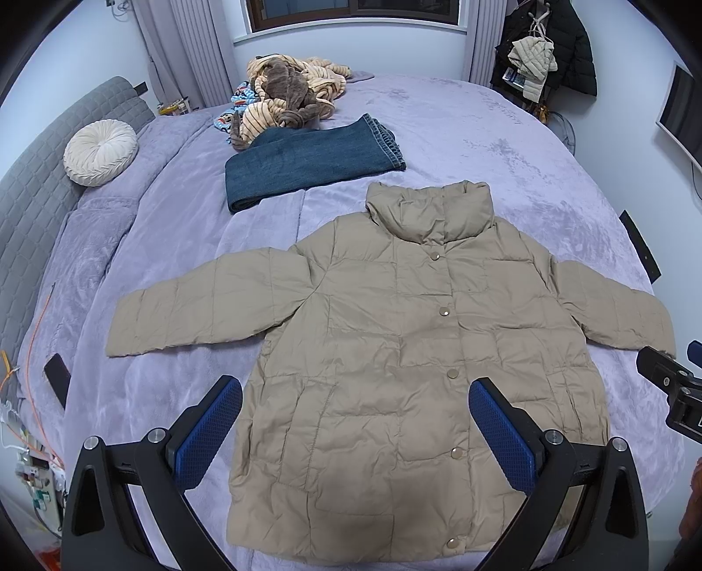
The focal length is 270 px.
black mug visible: NO
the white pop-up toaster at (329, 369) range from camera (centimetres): not in this picture
